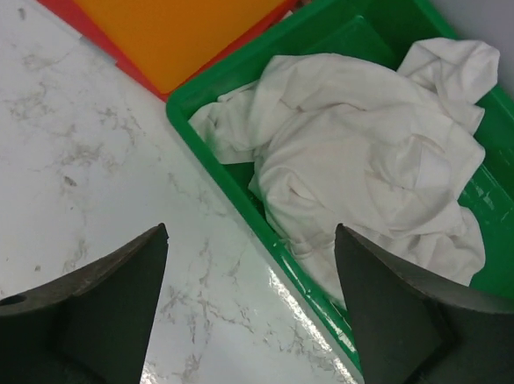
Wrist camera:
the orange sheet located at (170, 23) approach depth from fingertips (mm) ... 245
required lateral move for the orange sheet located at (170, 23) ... left
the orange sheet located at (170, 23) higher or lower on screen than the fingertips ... higher
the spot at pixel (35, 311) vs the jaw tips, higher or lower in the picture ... lower
